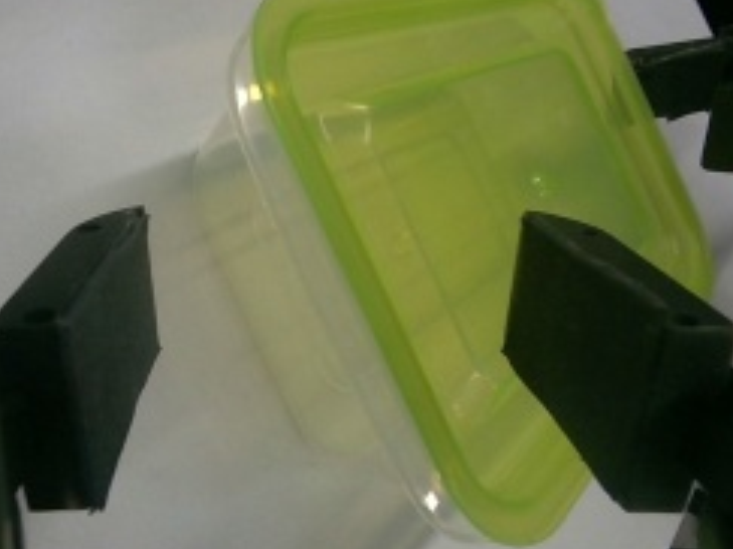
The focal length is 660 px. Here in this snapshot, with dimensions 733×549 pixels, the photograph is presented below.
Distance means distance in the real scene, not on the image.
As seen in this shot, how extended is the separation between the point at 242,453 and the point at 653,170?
15.0 cm

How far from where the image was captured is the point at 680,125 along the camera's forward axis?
39.0 cm

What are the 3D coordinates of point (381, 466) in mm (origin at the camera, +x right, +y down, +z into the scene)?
(3, 49, 168)

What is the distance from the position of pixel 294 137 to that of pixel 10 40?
0.230 feet

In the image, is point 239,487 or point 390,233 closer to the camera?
point 239,487

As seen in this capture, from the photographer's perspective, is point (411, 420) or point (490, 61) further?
point (490, 61)

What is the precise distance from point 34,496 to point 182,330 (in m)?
0.07

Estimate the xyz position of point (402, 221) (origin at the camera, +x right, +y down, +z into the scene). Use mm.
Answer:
(10, -15, 190)

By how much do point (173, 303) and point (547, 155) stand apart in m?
0.13

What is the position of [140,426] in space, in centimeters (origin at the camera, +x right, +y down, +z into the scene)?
(-4.5, 3.0, 12.6)

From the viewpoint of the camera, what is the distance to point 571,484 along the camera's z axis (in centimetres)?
13.5

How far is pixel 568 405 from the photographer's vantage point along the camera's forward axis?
0.320ft

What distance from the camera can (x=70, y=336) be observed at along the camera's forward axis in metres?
0.07

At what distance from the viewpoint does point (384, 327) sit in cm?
11.3

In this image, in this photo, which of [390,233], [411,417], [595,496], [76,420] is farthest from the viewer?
[595,496]

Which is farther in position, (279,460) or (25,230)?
(279,460)

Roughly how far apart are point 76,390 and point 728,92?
188 millimetres

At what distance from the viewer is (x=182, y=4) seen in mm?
164

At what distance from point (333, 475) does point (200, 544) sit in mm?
38

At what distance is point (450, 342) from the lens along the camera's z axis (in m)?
0.19

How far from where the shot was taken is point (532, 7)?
0.642 feet

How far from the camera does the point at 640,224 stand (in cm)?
21.0

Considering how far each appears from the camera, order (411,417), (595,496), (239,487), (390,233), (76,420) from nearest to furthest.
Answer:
(76,420), (411,417), (239,487), (390,233), (595,496)
